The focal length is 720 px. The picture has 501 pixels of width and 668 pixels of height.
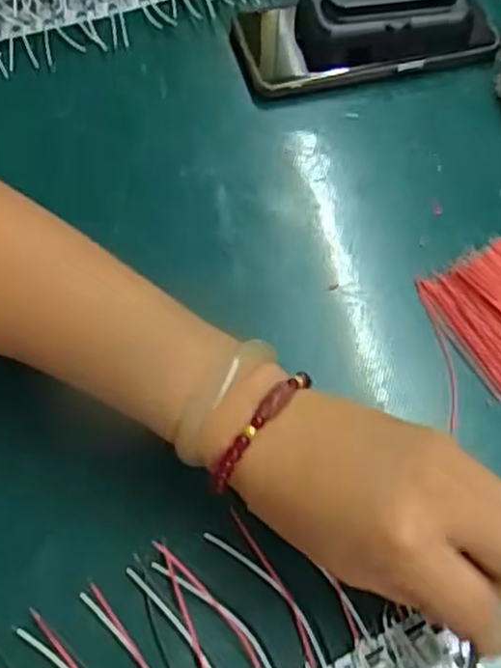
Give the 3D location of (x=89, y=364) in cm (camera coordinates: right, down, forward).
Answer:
(-6.9, 1.4, 30.4)

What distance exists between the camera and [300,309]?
40.6 cm

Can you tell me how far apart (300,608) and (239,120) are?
293 millimetres

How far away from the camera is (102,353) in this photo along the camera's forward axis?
30.0 cm

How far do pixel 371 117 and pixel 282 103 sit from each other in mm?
56

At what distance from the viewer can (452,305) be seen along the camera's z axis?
15.44 inches

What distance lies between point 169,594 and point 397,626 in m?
0.10

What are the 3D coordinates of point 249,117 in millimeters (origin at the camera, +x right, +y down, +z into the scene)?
(-1, -132, 462)

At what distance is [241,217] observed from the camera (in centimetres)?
42.7

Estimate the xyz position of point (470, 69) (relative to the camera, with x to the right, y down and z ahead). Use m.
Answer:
(0.140, -0.168, 0.489)

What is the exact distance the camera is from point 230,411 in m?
0.29

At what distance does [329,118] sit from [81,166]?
0.511 ft

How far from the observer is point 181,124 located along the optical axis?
450 millimetres

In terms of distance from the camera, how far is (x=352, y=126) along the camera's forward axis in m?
0.46

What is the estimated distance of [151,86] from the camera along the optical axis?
47.1 centimetres

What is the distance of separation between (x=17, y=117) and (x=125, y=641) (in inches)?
12.41

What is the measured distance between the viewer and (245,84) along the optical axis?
478 mm

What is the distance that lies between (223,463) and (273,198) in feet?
0.64
